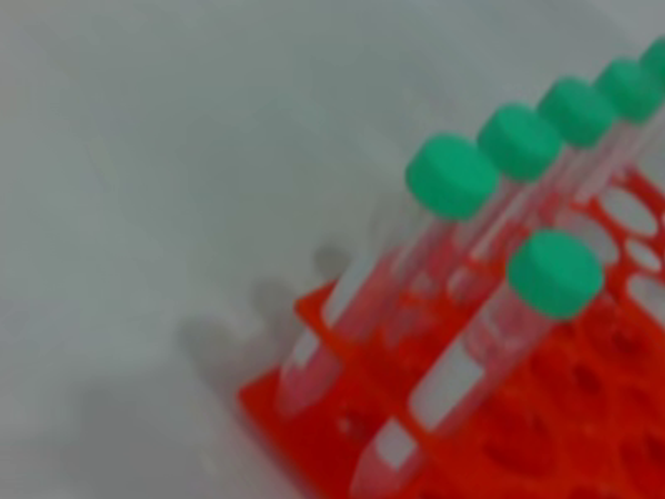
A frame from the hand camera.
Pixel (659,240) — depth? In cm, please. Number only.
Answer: 40.0
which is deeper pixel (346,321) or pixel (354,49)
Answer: pixel (354,49)
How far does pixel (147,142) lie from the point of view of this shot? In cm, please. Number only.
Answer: 38.3
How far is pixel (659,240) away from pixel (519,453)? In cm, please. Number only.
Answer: 14.0
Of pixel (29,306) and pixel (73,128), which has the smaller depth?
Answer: pixel (29,306)
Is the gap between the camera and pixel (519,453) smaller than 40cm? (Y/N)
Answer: Y
